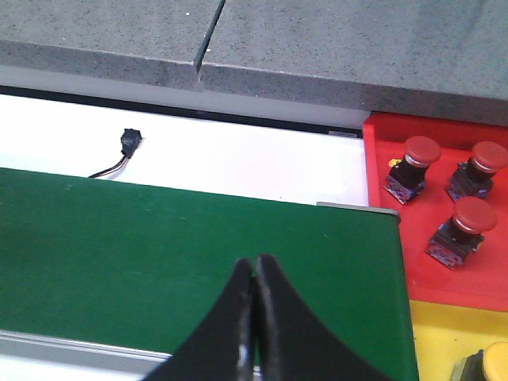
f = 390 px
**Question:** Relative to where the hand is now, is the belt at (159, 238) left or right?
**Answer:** Left.

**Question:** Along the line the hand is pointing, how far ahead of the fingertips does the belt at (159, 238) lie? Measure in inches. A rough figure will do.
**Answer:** ~8 inches.

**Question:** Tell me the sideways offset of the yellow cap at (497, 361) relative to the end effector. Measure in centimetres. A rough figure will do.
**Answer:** Right: 17 centimetres.

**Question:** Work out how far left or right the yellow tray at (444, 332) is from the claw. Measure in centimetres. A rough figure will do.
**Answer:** Right: 17 centimetres.

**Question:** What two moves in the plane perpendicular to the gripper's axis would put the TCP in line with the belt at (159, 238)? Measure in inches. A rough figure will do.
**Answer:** Left: 3 inches, then down: 4 inches.

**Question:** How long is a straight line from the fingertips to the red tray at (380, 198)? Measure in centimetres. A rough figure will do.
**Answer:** ~37 centimetres.

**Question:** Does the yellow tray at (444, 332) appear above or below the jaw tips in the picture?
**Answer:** Below.

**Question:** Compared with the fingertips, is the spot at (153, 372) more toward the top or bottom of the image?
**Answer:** Bottom.

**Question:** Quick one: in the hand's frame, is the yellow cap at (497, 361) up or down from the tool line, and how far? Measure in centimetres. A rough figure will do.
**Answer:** Down: 15 centimetres.

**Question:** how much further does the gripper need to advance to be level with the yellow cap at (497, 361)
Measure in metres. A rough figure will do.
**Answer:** ~0.12 metres.

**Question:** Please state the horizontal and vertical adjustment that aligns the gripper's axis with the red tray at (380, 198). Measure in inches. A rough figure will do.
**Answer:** Right: 6 inches, then down: 4 inches.

